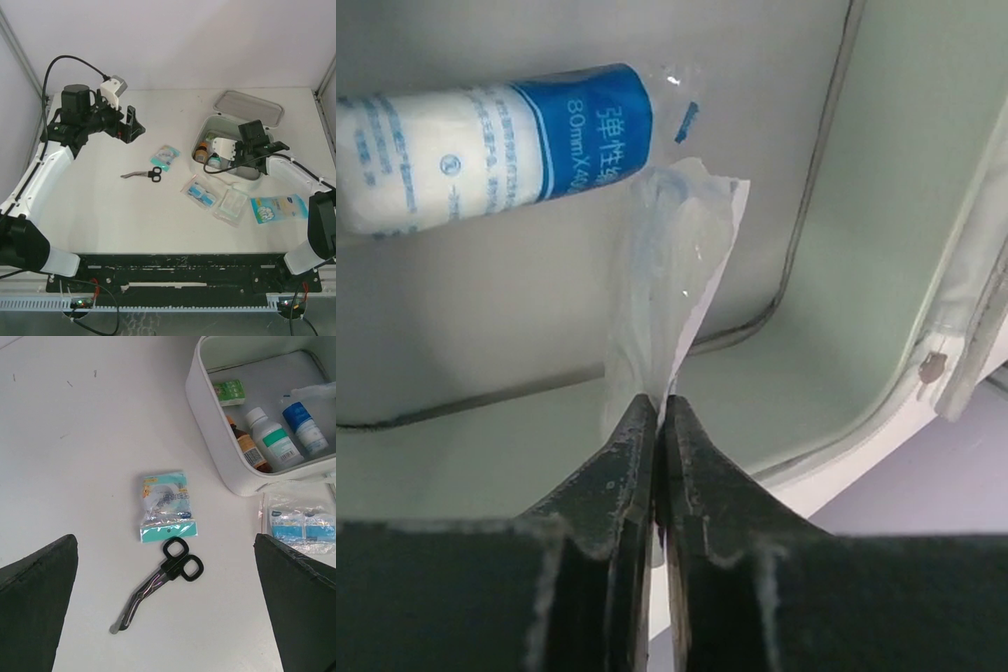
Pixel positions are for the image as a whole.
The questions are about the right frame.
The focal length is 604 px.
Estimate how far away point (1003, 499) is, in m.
0.504
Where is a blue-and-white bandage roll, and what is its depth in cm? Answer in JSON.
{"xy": [488, 142], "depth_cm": 14.1}
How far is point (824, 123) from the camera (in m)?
0.244
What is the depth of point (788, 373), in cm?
26.6
